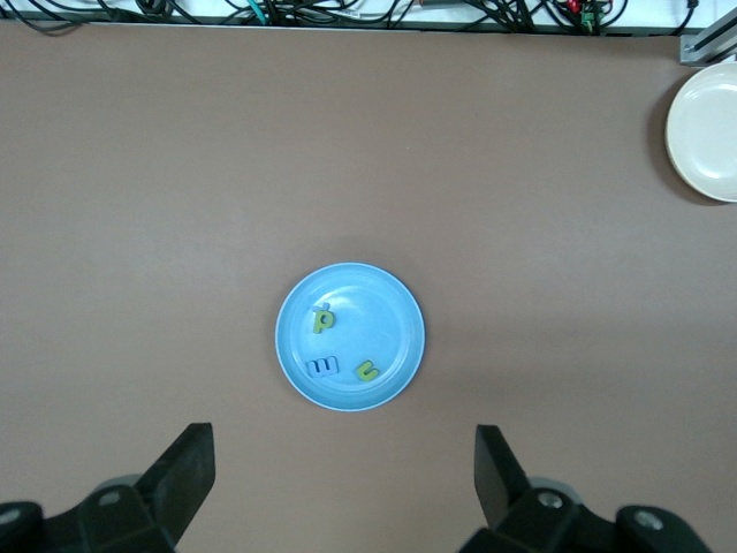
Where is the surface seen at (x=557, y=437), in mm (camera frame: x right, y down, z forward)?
(265, 223, 634)

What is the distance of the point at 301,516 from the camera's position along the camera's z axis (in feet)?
2.022

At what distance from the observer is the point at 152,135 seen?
0.615 meters

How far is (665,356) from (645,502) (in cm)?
21.2

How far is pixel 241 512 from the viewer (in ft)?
2.011

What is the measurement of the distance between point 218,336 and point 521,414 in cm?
43.9

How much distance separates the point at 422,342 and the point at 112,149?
0.502 meters

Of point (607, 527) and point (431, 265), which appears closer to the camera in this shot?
point (607, 527)

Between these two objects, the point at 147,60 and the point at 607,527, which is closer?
the point at 607,527

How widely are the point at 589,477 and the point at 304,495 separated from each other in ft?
1.331

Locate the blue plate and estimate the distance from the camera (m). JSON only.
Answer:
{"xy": [397, 312], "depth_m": 0.620}

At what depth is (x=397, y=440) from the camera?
62.3 cm

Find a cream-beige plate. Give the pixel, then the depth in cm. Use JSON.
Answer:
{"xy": [705, 114], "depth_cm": 63.6}

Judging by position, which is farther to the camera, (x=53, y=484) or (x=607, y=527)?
(x=53, y=484)

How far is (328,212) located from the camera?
62.5 centimetres

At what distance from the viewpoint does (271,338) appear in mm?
618

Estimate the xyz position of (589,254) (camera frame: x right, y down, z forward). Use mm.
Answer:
(312, -39, 639)

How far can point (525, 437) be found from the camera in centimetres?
63.2

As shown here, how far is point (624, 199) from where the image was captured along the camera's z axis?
2.110 ft
